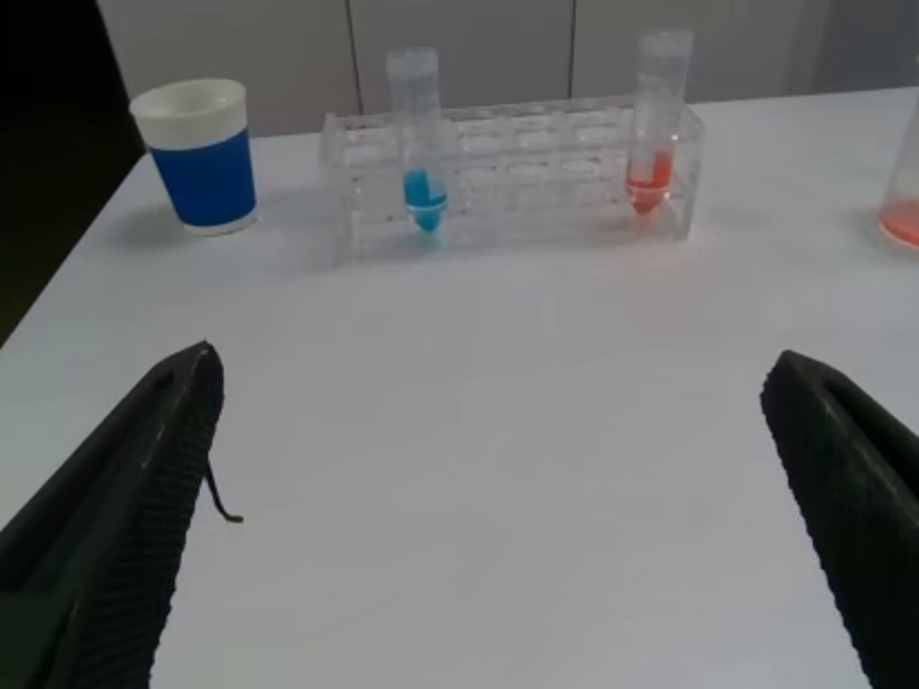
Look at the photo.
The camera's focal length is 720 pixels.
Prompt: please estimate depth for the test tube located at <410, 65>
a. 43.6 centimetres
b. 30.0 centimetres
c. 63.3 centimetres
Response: a.

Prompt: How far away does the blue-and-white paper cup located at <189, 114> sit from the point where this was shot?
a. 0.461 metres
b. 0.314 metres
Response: a.

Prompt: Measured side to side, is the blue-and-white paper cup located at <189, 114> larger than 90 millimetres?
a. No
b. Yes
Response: a.

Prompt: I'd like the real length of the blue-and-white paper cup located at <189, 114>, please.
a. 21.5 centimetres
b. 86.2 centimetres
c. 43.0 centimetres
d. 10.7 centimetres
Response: d.

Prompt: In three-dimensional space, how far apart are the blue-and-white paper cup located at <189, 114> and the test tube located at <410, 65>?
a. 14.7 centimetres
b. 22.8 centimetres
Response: a.

